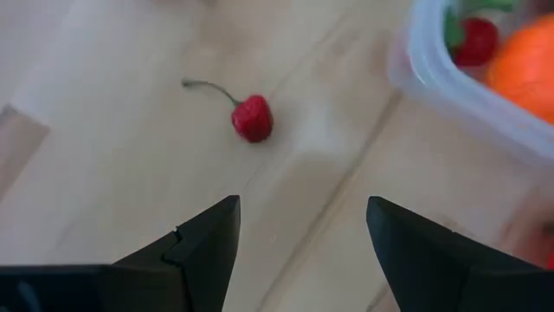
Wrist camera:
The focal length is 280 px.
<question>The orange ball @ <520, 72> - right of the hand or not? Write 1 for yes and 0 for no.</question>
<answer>1</answer>
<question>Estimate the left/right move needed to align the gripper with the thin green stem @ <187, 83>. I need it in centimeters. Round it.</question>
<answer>6 centimeters left or so.</answer>
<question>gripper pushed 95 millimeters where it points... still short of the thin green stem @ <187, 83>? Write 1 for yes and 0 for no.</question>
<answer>0</answer>
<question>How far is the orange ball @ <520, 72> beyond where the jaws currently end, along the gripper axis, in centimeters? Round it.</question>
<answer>About 4 centimeters along the axis.</answer>
